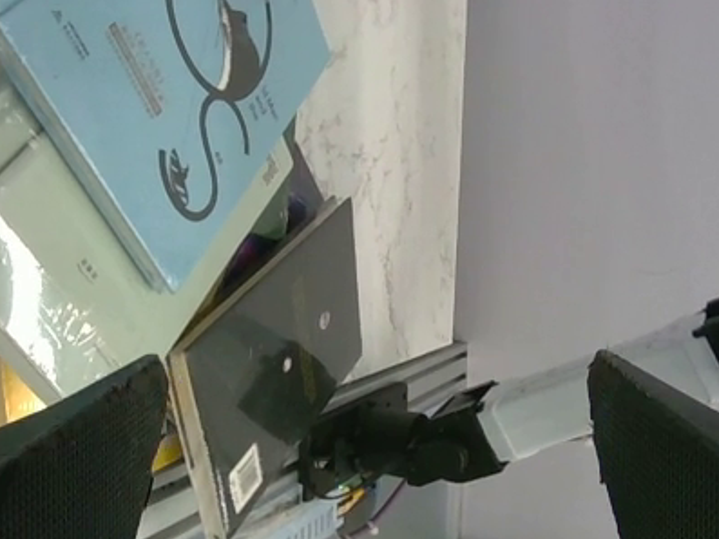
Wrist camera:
depth at the spot at (446, 129): 0.855 metres
the spot at (609, 190)/the spot at (116, 275) farther from lens: the spot at (609, 190)
less depth (the spot at (486, 98) vs the spot at (0, 9)): the spot at (0, 9)
est. distance the spot at (609, 190) to the spot at (446, 129): 0.213 metres
